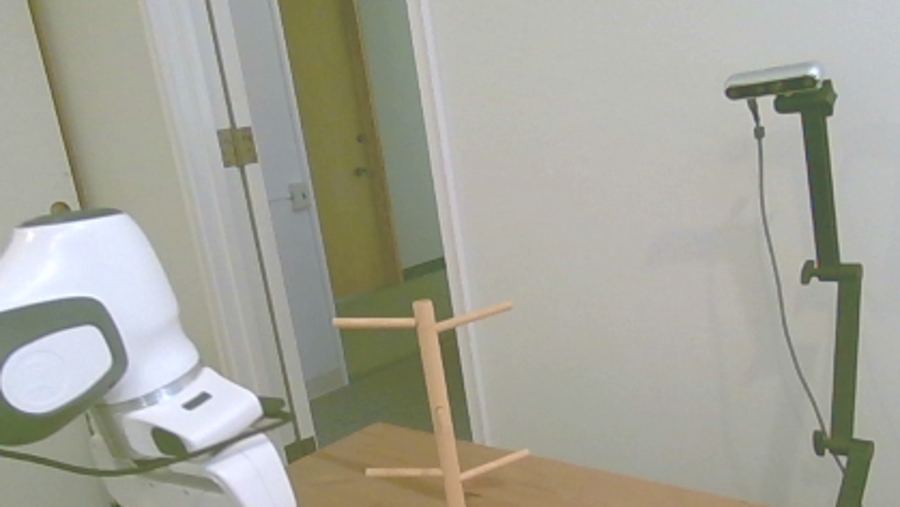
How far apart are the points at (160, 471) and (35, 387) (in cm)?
16.0
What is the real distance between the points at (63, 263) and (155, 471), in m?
0.19
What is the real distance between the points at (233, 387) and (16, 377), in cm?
15.1
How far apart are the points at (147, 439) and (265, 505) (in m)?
0.10
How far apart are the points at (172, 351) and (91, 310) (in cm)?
7.6
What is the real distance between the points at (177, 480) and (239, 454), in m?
0.08
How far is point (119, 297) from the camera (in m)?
0.58
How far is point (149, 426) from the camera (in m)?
0.60
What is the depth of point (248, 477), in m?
0.61
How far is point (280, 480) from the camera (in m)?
0.63
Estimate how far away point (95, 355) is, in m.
0.55
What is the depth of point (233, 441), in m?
0.61
